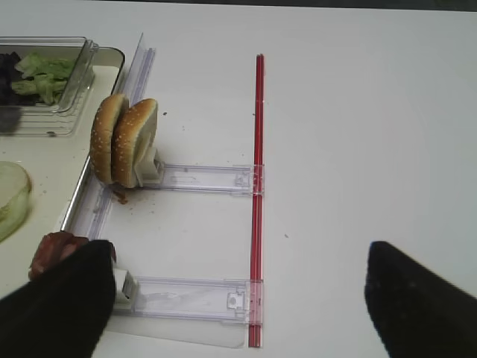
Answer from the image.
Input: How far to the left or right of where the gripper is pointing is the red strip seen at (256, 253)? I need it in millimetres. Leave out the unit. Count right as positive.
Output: +17
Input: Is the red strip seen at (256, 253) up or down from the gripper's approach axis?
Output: down
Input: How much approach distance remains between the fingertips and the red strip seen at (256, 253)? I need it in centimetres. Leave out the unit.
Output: 20.2
